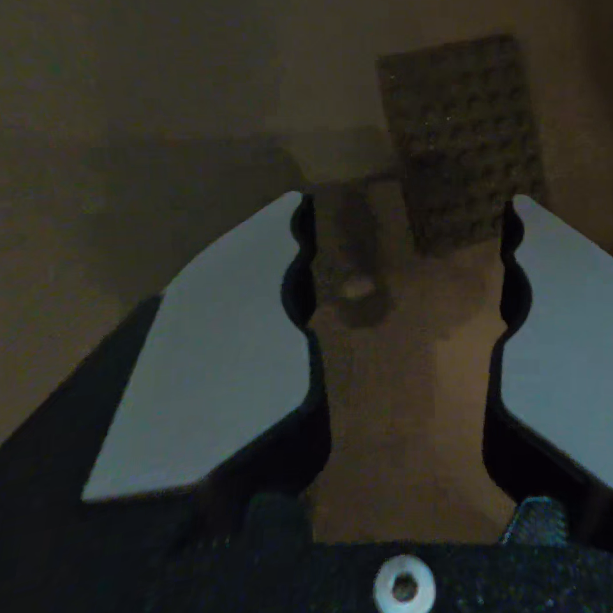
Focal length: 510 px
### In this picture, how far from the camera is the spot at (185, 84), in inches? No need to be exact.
6 in.

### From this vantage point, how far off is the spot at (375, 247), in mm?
164 mm.

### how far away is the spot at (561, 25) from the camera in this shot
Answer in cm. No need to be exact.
15 cm.

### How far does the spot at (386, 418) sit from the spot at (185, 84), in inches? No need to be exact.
5 in.

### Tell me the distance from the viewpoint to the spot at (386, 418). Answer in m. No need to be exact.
0.18 m.

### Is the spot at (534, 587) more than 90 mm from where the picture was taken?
No.

